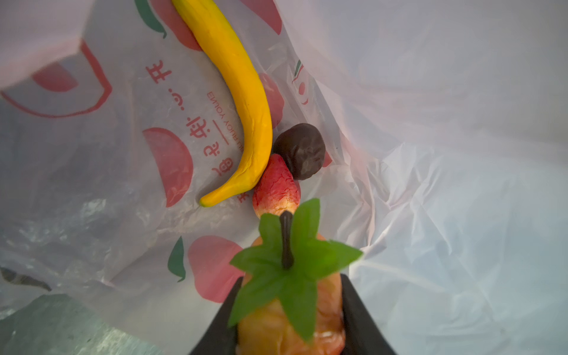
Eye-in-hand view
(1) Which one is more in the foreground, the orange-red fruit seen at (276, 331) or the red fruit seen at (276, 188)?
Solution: The orange-red fruit
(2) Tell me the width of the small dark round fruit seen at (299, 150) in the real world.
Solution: Roughly 0.058 m
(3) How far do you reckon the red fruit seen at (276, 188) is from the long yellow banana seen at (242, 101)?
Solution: Roughly 0.087 m
